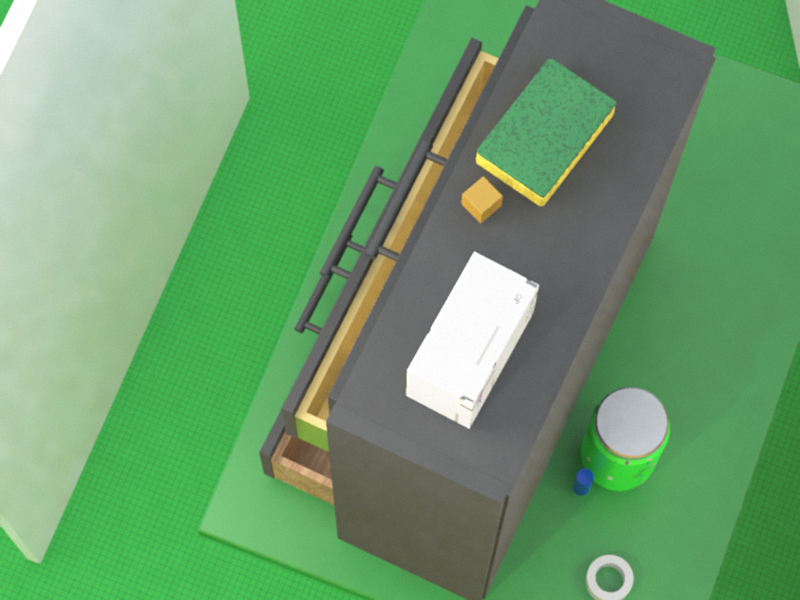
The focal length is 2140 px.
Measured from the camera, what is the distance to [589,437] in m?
2.25

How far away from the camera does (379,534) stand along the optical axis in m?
2.19

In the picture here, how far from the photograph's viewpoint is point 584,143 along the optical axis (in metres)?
1.91

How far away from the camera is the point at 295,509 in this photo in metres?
2.33

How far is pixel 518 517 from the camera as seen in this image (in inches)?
87.23

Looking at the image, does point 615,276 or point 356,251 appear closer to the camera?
point 615,276

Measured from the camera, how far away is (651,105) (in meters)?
1.95

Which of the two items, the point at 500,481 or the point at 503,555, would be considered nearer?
the point at 500,481

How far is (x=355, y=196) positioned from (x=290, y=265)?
2.323 feet

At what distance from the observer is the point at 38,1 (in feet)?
6.96

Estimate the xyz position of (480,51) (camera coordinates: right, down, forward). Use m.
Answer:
(0.081, -0.249, 2.137)

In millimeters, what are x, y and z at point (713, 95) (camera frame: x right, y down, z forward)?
(365, -238, 2485)

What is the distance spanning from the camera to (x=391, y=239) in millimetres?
2074

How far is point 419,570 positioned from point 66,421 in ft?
2.46

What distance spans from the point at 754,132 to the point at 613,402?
43.4cm

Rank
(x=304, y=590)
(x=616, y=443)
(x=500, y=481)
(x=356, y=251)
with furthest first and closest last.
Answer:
(x=304, y=590) > (x=356, y=251) > (x=616, y=443) > (x=500, y=481)

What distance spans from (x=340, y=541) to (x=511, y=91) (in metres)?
0.60
